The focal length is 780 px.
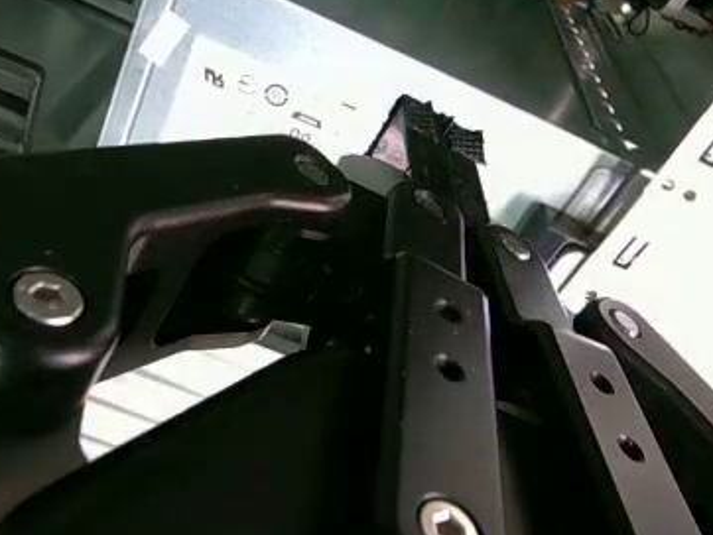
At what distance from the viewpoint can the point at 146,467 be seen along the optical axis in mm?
69

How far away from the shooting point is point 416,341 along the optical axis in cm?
8.6

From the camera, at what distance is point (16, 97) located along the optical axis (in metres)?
0.218

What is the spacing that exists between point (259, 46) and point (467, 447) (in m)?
0.150

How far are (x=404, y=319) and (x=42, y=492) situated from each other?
41 mm

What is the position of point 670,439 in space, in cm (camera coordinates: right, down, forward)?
(4.2, 2.3, 10.4)

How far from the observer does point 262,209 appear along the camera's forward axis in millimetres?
103

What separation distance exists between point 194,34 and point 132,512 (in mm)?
159

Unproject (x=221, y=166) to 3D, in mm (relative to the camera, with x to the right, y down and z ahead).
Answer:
(-18, -14, 104)

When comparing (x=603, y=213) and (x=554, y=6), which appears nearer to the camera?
(x=603, y=213)

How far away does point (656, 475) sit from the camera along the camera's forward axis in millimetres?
83

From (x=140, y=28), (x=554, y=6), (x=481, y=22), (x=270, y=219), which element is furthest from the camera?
(x=554, y=6)

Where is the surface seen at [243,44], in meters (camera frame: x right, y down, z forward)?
(-0.029, -0.058, 0.200)

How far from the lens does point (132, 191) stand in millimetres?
91

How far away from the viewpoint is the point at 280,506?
71 millimetres

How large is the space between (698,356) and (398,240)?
1.340 feet

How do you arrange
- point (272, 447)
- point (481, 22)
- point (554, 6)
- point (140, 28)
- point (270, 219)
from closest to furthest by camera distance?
point (272, 447) < point (270, 219) < point (140, 28) < point (481, 22) < point (554, 6)

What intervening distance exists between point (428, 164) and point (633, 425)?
68 millimetres

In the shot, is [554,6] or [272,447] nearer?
[272,447]

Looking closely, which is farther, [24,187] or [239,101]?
[239,101]

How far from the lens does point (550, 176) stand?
21.6 cm

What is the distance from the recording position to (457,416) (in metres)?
0.079

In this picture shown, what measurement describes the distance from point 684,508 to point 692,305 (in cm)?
39.3
